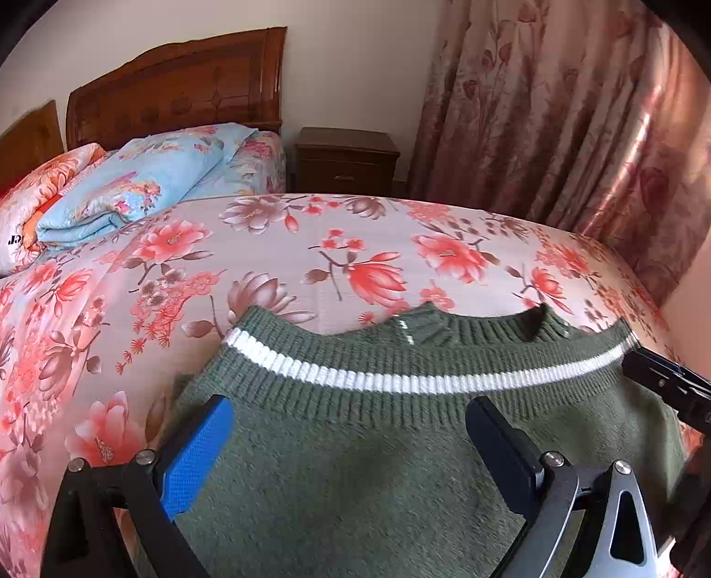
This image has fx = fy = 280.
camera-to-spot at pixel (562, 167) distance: 465 millimetres
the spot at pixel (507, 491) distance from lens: 63 millimetres
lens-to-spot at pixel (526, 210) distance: 627 millimetres
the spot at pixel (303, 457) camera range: 112 millimetres
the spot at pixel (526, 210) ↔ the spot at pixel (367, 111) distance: 1104 millimetres
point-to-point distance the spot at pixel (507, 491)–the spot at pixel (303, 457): 89 millimetres
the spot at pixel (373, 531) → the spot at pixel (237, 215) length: 302 millimetres
